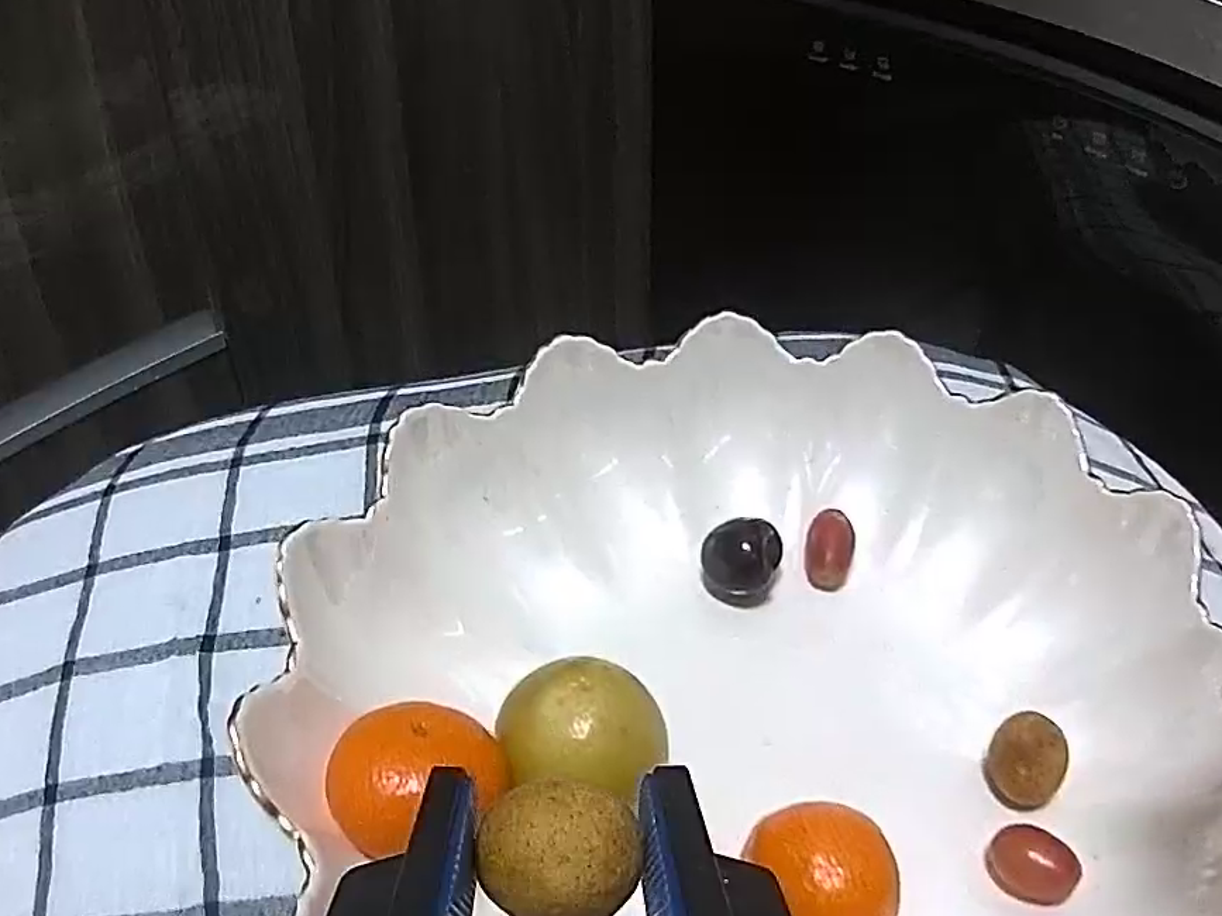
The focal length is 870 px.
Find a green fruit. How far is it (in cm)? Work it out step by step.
Location: (578, 718)
Opposite edges: (500, 712), (665, 738)
Apparent size = √((665 - 500)² + (738 - 712)²) = 167 px
Actual size ≈ 4.4 cm
Depth = focal length · actual size / apparent size = 870 · 4.4 / 167 = 22.9 cm
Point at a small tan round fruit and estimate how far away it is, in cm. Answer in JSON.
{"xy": [554, 850], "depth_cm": 10.8}
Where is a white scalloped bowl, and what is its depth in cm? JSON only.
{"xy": [532, 533], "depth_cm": 29.8}
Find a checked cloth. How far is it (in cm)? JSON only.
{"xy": [54, 825], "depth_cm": 24.4}
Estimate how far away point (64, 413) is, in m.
0.548
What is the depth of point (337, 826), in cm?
20.0
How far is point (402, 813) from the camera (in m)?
0.197
